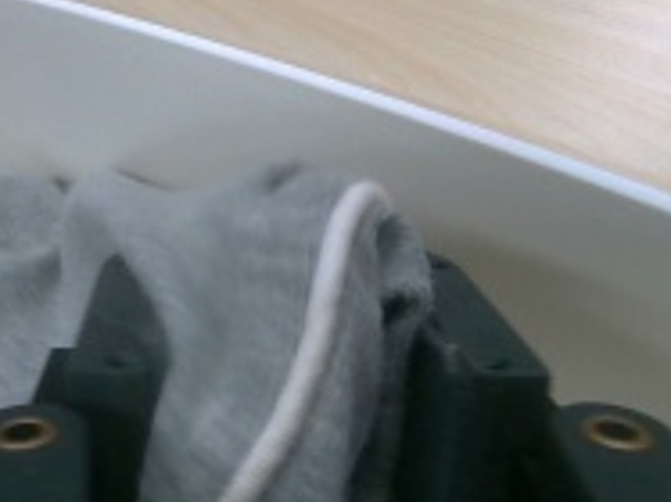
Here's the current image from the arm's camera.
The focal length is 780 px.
the point at (156,288)-the basin wall at (604,252) closer to camera	point at (156,288)
viewer distance to the white drawstring at (303,396) (centimeters)	7.8
the point at (654,396) depth beyond the point at (270,457) (centimeters)	8.5
Euclidean the white drawstring at (303,396)–the point at (270,457) (centimeters)	0.7
measured distance the point at (392,23) to the basin wall at (604,252) (centimeters)	17.9
depth to the point at (529,19) (centimeters)	29.2
which nearer the point at (260,48) vs the point at (636,195)	point at (636,195)
line length the point at (156,288) to the point at (636,195) (centimeters)	7.9
